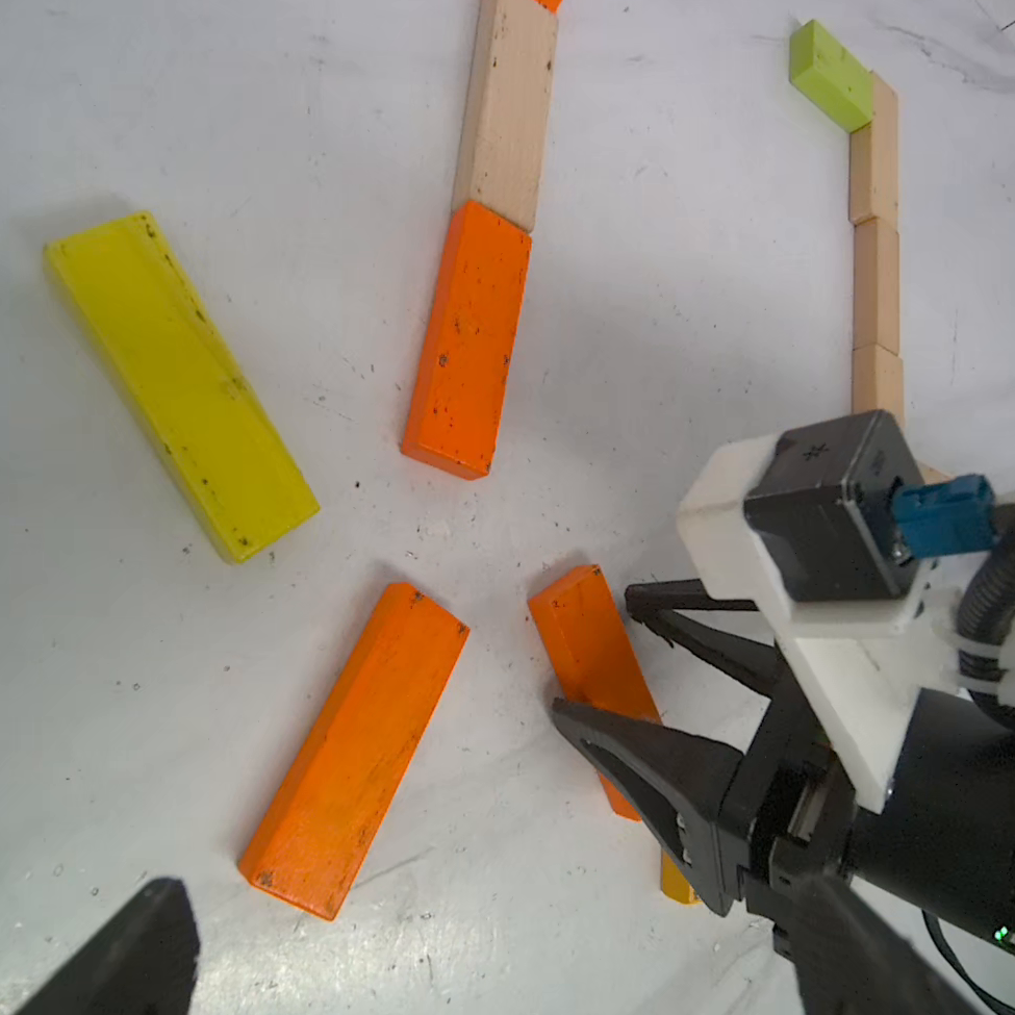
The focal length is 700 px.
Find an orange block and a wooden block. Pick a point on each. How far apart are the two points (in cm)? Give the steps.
Orange block: pixel (480, 281), depth: about 24.6 cm
Wooden block: pixel (188, 394), depth: about 18.7 cm
Gap across the image: about 9.1 cm
Depth gap = 24.6 - 18.7 = 5.9 cm
Total distance = sqrt(gap across the image^2 + depth gap^2) = sqrt(9.1^2 + 5.9^2) = 10.8 cm
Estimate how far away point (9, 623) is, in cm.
17.3
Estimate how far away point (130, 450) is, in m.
0.191
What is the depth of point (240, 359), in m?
0.210
